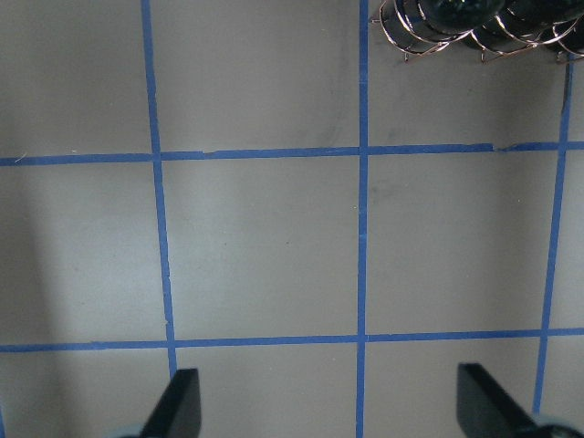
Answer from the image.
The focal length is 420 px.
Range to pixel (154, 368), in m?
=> Estimated at 0.551 metres.
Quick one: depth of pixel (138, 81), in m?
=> Approximately 0.484 metres.
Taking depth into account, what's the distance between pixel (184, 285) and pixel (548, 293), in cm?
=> roughly 46.3 centimetres
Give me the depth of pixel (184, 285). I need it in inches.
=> I'd say 20.9 inches.
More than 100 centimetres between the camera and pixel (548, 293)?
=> No
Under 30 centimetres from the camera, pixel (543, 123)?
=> No
